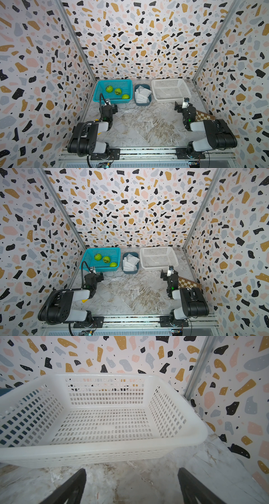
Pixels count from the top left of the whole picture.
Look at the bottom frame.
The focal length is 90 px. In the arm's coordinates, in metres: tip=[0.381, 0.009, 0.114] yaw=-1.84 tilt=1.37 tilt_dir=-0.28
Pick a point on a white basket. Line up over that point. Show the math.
White basket: pixel (101, 451)
Where the gripper would land: (129, 502)
Error right in the image ≈ -0.037 m
Error up in the image ≈ 0.021 m
Image right, in the arm's axes = (cos(yaw), sin(yaw)) = (cos(-1.84), sin(-1.84)) = (-0.266, -0.964)
Image up, in the arm's axes = (-sin(yaw), cos(yaw)) = (0.964, -0.266)
Move = error right × image right + error up × image up = -0.037 × (-0.266, -0.964) + 0.021 × (0.964, -0.266) = (0.030, 0.030) m
New position = tip + move = (0.381, 0.009) + (0.030, 0.030) = (0.411, 0.039) m
Length of the move = √(0.030² + 0.030²) = 0.042 m
Lined up already (within 0.02 m)? 0.042 ≥ 0.02, so no
